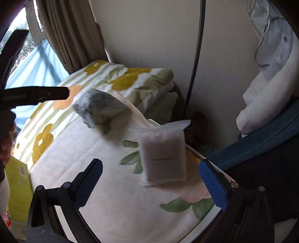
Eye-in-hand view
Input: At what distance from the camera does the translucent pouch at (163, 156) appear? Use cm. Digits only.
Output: 15.7
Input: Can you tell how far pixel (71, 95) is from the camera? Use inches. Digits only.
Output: 27.5
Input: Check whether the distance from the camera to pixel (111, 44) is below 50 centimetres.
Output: no
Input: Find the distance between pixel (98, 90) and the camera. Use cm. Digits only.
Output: 24.5
